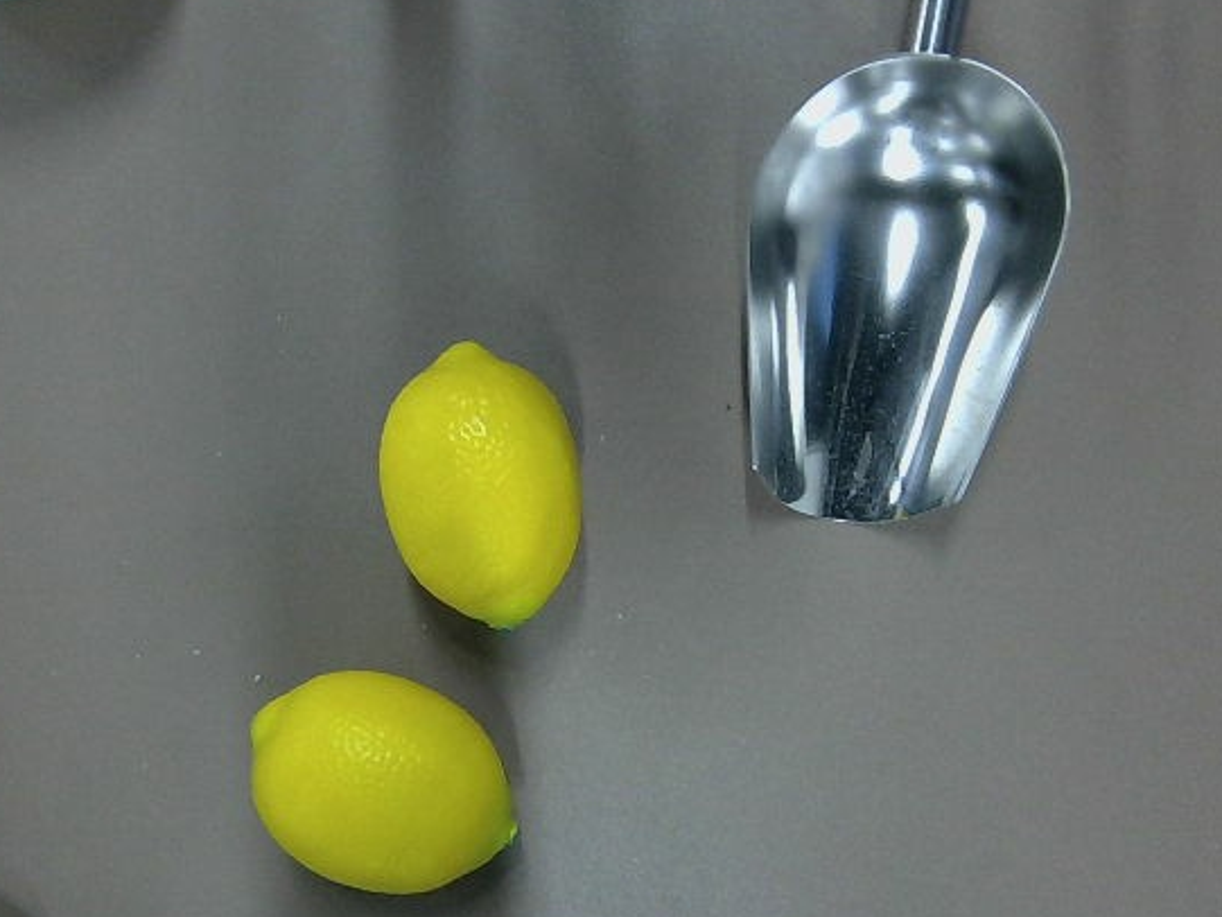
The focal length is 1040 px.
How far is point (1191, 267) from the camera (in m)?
0.357
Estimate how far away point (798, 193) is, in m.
0.335
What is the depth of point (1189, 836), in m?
0.361
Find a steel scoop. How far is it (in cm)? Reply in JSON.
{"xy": [906, 310], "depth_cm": 33.7}
